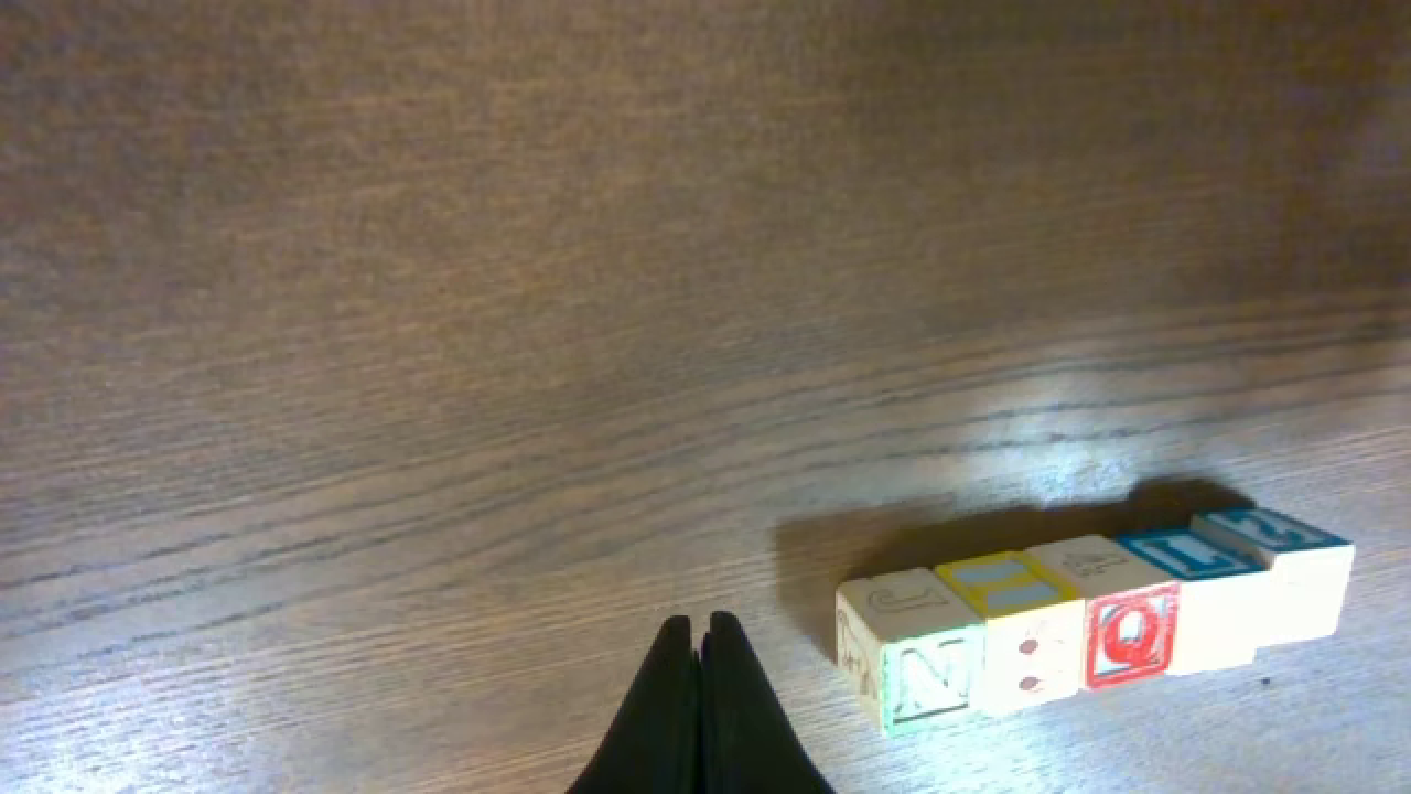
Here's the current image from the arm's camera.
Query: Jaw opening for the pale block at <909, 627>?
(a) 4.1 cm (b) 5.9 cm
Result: a
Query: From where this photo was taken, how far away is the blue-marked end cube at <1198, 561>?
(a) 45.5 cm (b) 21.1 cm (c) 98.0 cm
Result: b
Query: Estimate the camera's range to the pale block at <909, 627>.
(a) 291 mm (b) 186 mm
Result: b
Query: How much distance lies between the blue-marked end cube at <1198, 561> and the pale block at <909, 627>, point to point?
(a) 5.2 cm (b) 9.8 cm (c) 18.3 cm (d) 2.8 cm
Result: b
